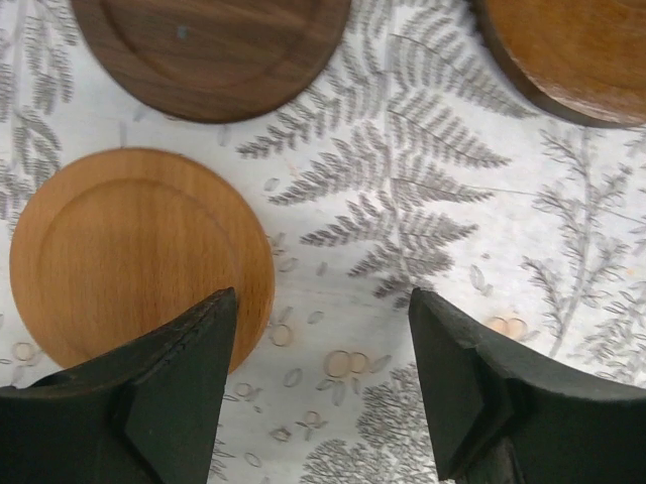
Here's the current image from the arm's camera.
Input: Tell me if the surface at (11, 384) is beyond 16 in from the camera. (Y/N)
Output: N
Input: The surface at (392, 226) closer than 4 in to the lens? (Y/N)
Output: N
Input: Ranking the surface at (388, 93) and the surface at (485, 404) by distance from the camera, which comes out farther?
Output: It would be the surface at (388, 93).
Input: the depth at the surface at (183, 129)? Round it.
Output: Depth: 6 in.
Input: In this picture, how far from the camera is the surface at (185, 149)? Round it.
Output: That's 6 in.
Input: What depth would a depth sensor at the camera report for the surface at (362, 263)? Round it.
Output: The surface at (362, 263) sits about 6 in away.
Input: how far is the surface at (11, 384) from the surface at (362, 263) in real life
Round it.
Output: 6 in or so.
